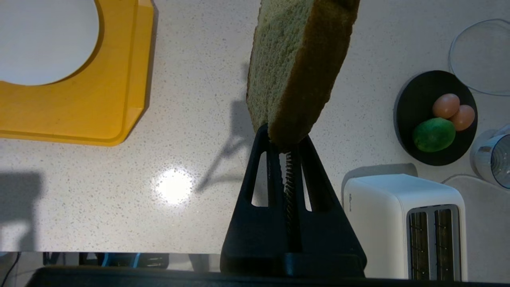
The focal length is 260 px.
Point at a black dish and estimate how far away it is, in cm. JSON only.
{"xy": [410, 120], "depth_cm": 54.2}
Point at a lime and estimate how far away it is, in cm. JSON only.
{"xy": [434, 134], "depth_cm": 49.6}
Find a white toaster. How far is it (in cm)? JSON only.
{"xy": [382, 215], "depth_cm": 39.4}
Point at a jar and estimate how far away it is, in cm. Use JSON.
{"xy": [496, 159], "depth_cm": 54.5}
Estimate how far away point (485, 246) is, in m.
0.603
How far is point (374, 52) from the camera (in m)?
0.537
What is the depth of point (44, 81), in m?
0.406
